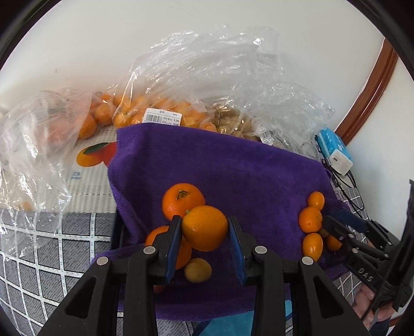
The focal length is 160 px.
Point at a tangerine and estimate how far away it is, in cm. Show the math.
Position in the image: (181, 200)
Endpoints: (162, 211), (198, 189)
Size in the image = sqrt((198 - 162)^2 + (211 - 189)^2) = 42 px
Real size: about 4.0 cm
Distance = focal length * real size / size in the image = 160 * 4.0 / 42 = 15.2 cm
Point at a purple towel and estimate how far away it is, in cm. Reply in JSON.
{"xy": [220, 165], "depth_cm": 21.9}
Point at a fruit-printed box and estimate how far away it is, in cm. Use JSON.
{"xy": [88, 165], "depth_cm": 17.1}
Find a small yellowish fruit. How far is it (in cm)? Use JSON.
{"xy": [198, 270], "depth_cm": 11.9}
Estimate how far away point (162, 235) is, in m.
0.09
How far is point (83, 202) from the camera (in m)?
0.14
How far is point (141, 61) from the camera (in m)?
0.18
